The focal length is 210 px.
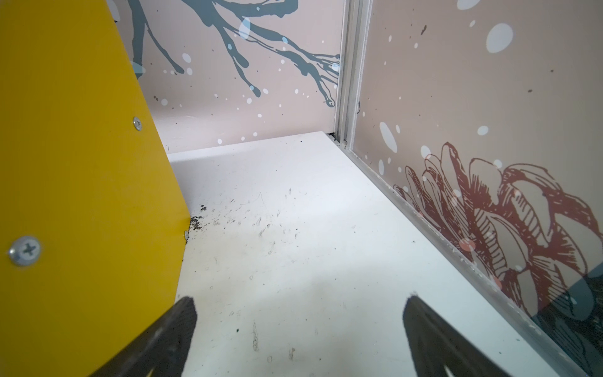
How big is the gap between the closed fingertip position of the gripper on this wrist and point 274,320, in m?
0.119

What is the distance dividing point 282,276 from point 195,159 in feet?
0.981

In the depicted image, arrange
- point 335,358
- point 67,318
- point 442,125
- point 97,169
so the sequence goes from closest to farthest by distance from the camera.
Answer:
point 67,318 → point 97,169 → point 335,358 → point 442,125

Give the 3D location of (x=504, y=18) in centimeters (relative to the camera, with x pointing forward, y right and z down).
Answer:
(20.1, 19.4, -14.8)

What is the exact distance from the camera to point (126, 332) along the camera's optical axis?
5.30 inches

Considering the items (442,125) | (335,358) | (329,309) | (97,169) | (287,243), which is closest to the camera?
(97,169)

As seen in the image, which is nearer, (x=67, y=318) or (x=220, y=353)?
(x=67, y=318)

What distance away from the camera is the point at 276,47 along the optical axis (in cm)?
40.9

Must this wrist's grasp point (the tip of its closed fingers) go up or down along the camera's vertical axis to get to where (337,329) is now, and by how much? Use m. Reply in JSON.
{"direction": "down", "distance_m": 0.068}

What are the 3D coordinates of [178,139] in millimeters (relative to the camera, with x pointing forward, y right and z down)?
(443, -254, -89)

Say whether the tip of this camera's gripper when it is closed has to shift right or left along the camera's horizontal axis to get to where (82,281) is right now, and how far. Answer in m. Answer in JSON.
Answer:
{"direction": "left", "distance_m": 0.110}

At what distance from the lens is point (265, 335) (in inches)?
7.21

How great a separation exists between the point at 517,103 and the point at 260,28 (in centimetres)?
38.7

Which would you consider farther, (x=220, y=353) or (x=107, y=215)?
(x=220, y=353)

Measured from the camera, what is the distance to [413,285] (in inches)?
8.60

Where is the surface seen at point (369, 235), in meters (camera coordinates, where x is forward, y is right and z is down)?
(0.267, 0.087, 0.059)

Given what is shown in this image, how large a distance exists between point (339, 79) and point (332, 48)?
0.059 m

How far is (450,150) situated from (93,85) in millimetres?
361

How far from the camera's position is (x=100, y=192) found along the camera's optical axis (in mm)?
129

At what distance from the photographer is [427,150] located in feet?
1.034

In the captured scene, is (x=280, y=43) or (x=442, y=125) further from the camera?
(x=280, y=43)

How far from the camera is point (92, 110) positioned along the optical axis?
0.132 meters

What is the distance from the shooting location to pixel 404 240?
10.27 inches

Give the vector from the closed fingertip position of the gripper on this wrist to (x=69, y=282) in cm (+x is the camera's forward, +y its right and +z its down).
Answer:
(0.7, -10.9, -0.7)

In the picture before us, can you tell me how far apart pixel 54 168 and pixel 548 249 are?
0.379 meters

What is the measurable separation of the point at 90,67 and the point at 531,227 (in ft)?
1.287

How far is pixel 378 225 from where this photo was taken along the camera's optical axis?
0.920 feet
